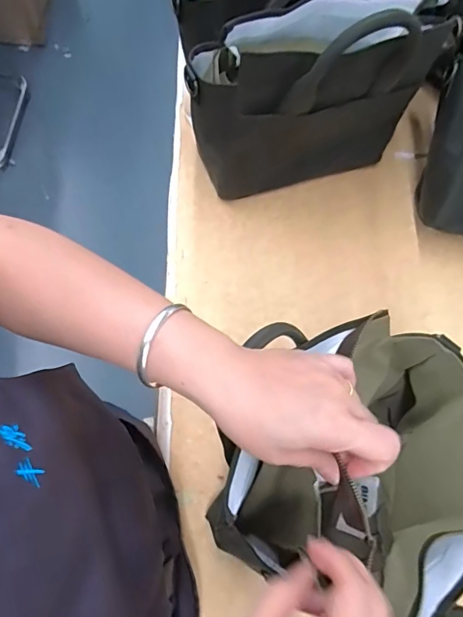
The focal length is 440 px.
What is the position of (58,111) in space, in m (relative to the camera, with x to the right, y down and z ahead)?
(-0.741, -0.838, 1.927)

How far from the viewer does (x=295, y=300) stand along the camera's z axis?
23.32 inches

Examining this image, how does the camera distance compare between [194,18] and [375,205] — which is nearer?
[194,18]

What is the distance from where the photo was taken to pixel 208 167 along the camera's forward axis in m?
0.580

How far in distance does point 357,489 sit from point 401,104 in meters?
0.446

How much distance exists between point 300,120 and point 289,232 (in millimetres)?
150

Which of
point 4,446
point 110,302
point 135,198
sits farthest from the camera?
point 135,198

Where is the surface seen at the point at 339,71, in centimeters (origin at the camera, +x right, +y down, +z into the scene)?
(10.4, -22.7, 45.4)

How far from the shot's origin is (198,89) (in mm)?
468

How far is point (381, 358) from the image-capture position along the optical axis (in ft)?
1.318

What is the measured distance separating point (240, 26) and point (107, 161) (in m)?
1.904

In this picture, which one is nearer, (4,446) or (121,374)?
(4,446)

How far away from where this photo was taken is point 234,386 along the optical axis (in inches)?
10.53

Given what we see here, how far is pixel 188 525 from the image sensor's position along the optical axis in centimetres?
47.3

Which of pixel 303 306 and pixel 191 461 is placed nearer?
pixel 191 461

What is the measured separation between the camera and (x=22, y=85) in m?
1.503

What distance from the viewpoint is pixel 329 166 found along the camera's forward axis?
0.626 metres

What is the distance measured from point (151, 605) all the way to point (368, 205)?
0.548 metres

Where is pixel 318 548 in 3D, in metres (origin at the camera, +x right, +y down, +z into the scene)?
(0.052, 0.144, 0.257)

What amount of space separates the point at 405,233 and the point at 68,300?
0.498m

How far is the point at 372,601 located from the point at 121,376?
1.234ft

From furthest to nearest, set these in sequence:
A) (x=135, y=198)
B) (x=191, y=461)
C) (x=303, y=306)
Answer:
(x=135, y=198) > (x=303, y=306) > (x=191, y=461)

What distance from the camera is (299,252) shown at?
1.993ft
